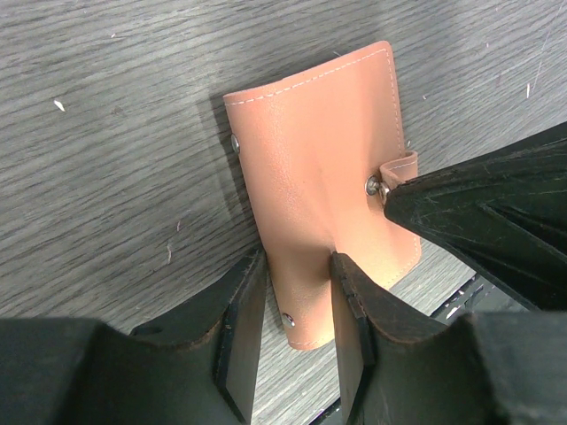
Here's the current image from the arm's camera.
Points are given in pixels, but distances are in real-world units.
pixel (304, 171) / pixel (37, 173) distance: 8 centimetres
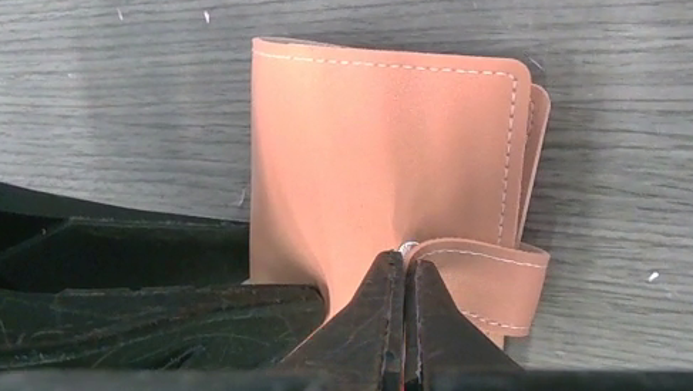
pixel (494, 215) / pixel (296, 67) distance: 6 centimetres
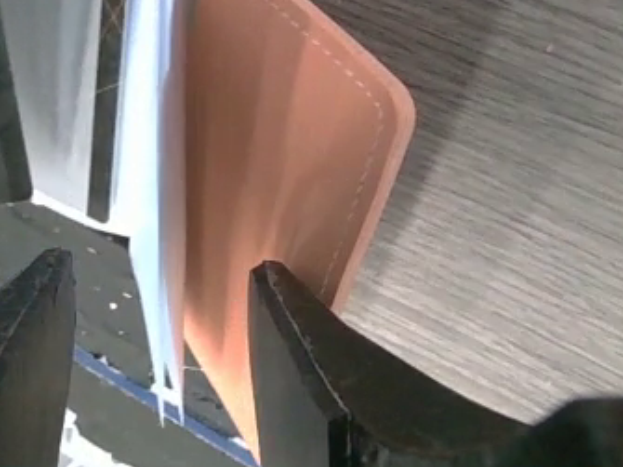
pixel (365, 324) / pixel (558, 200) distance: 6 centimetres
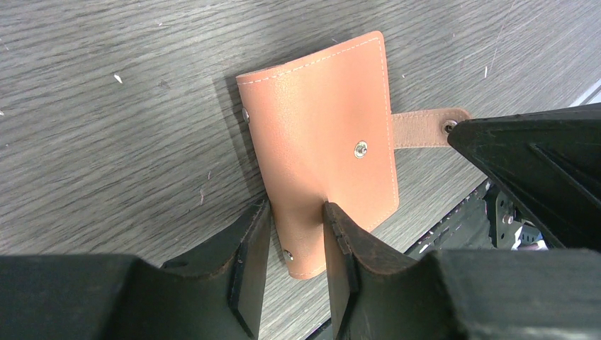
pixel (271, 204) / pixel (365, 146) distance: 5 centimetres
